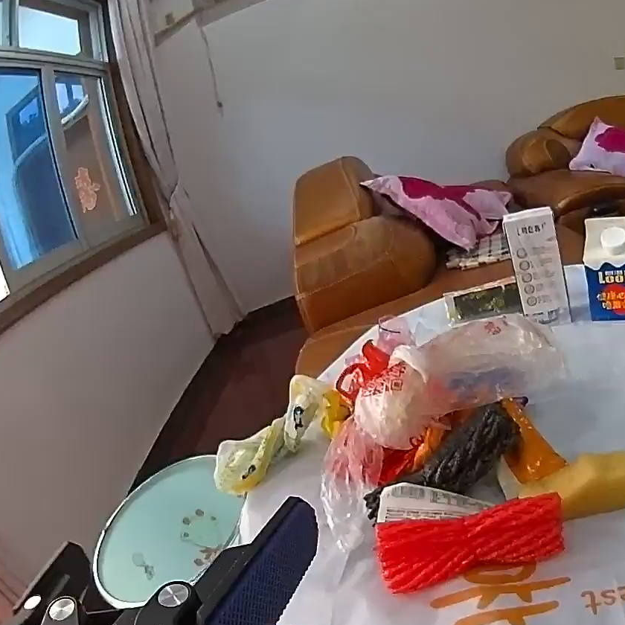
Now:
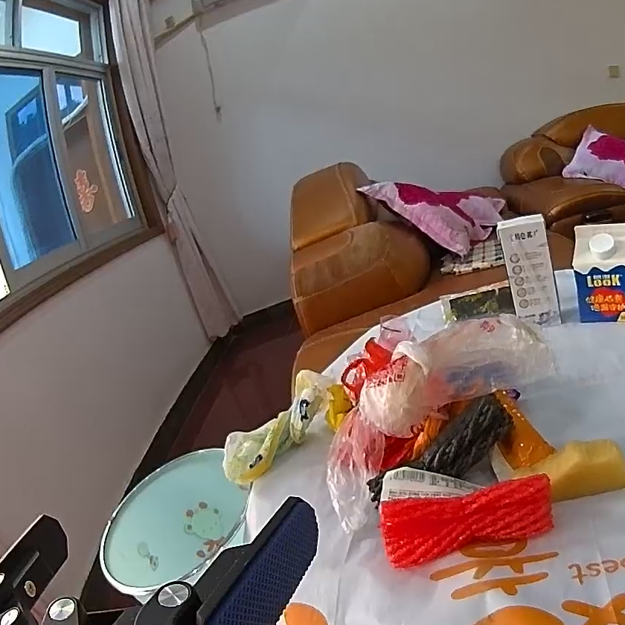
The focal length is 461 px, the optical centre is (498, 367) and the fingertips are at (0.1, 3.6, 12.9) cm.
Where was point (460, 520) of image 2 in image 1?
[463, 543]
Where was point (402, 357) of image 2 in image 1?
[400, 363]
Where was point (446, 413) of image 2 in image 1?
[448, 422]
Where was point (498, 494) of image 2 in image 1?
[504, 515]
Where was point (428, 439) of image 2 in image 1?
[429, 450]
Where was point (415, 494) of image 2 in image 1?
[414, 514]
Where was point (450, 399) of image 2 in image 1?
[452, 408]
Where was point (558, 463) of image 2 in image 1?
[570, 477]
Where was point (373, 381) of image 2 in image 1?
[369, 389]
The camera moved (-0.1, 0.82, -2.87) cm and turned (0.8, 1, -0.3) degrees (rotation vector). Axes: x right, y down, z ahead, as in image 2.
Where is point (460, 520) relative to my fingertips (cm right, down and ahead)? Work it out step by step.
Match in image 1: (463, 543)
Lens distortion: too large to triangulate
Estimated depth: about 27.1 cm
Right of the camera: about -2.3 cm
Down from the camera: about 9.4 cm
Offset = (right, down, depth) - fingertips = (-2.3, 9.4, 27.1) - (0.1, 3.6, 12.9) = (-2.4, 5.8, 14.2) cm
Between the fingers? no
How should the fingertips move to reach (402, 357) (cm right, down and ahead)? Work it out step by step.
Match in image 1: (400, 363)
Lens distortion: small
With the camera's turn undone = (400, 363) rotated by (-0.8, -1, 0.3) degrees = (392, 369)
Shift in y = 369 - 357 = 12 px
Pixels from centre = 369 - 367 = 2 px
Depth = (focal length * move down - pixels from centre * move ahead) / shift = (461 * 0.82 - 2 * (-2.87)) / 12 = (378.02 - (-5.74)) / 12 = 383.76 / 12 = 32.0 cm
Right of the camera = (x - centre x) * depth / focal length = (402 - 498) * 32.0 / 461 = -6.7 cm
Down from the camera = (y - centre y) * depth / focal length = (357 - 367) * 32.0 / 461 = -0.7 cm
Offset = (right, down, depth) - fingertips = (-6.7, -0.7, 32.0) - (0.1, 3.6, 12.9) = (-6.8, -4.3, 19.1) cm
Between the fingers? no
